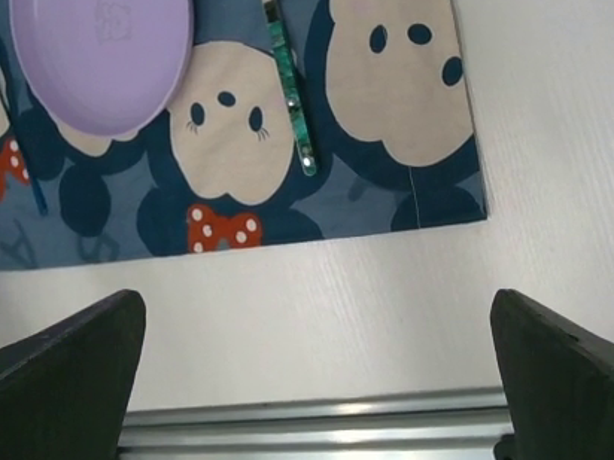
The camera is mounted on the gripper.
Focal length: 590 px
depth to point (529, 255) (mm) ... 387
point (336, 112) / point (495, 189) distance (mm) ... 127
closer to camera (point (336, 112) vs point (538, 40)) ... point (538, 40)
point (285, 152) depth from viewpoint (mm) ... 455
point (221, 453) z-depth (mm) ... 564
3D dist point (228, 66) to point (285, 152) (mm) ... 82
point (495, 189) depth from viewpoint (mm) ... 387
